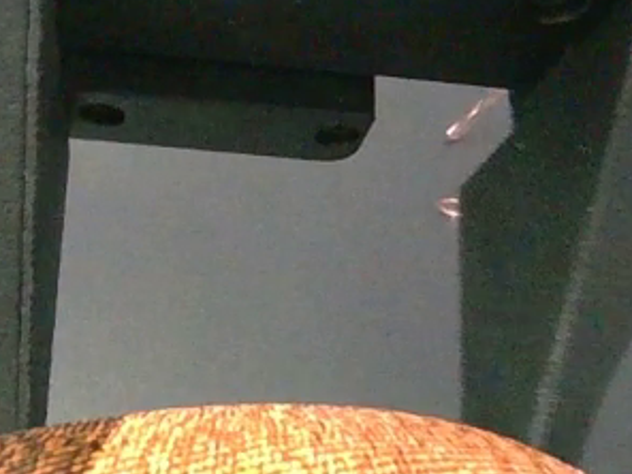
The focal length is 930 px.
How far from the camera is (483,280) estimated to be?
0.462 ft

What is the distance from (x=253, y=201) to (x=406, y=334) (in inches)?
4.43

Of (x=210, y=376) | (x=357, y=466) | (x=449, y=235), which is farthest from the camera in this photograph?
(x=449, y=235)

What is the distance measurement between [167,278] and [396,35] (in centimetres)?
34.0

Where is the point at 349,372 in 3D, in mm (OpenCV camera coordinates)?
(13, 58, 411)

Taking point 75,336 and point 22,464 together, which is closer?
point 22,464

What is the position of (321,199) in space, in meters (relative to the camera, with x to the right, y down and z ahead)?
(0.002, -0.020, 0.488)

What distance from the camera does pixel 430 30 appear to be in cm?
11.9

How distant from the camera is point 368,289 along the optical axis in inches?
17.48

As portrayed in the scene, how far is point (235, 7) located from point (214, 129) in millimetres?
32

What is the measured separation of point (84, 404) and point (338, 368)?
0.110 metres

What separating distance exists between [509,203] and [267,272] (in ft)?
1.055

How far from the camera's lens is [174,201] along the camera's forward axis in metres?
0.484

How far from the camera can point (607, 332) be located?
0.118 metres

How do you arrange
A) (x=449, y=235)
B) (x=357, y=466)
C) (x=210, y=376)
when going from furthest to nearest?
(x=449, y=235), (x=210, y=376), (x=357, y=466)

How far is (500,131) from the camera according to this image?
0.527 meters

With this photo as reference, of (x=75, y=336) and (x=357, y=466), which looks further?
(x=75, y=336)

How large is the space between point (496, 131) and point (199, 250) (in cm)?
18.5

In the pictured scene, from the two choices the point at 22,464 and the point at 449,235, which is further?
the point at 449,235

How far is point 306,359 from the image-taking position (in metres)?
0.415

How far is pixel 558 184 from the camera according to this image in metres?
0.121

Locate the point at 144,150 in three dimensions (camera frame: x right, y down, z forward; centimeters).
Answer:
(-9.7, -4.9, 51.3)

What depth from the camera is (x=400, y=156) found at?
0.511 meters
